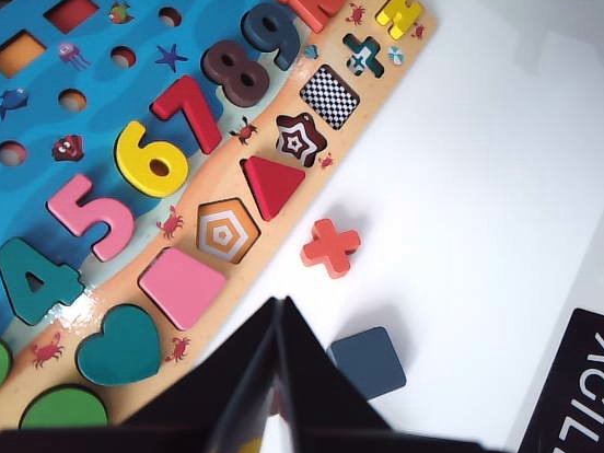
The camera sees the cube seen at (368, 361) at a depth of 0.279 m.
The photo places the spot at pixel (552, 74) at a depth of 0.420 m.
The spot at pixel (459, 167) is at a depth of 0.362 m.
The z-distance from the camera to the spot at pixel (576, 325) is 0.330 m.
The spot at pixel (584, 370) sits 0.318 m from the camera.
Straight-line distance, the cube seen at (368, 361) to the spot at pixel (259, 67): 0.192 m.
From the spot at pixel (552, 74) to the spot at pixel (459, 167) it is 0.141 m.
